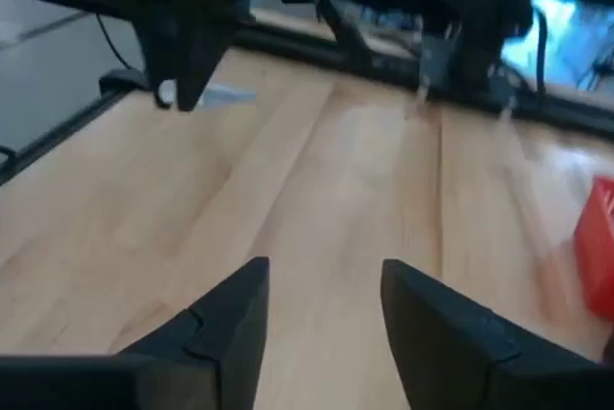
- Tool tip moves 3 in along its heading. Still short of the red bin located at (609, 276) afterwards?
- Yes
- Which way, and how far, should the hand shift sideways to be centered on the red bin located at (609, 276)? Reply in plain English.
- The sideways correction needed to align the end effector with the red bin located at (609, 276) is 20.0 cm to the right.
